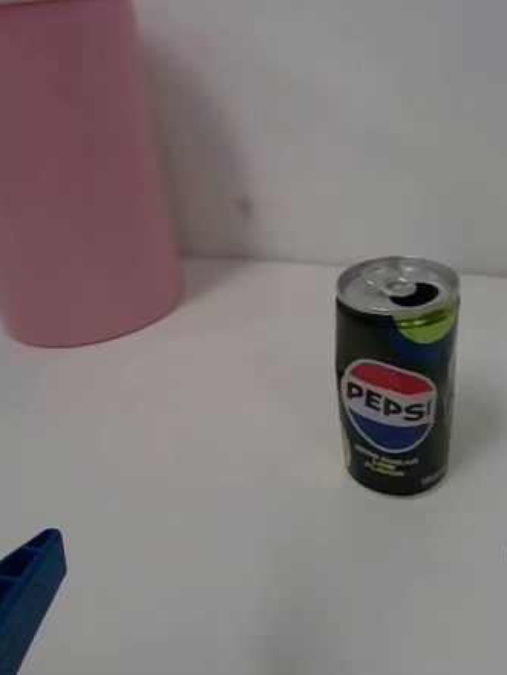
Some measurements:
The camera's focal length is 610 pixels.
Is pixel (55, 645) more in the foreground than the pink bin at (63, 159)? Return JSON. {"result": true}
Could you estimate how far pixel (409, 31) is from the camera? I need it in cm. Return JSON. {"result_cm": 41.3}
Tell me the distance from the viewpoint to the aluminum can at (399, 375). I need it in cm. Return JSON. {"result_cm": 24.8}
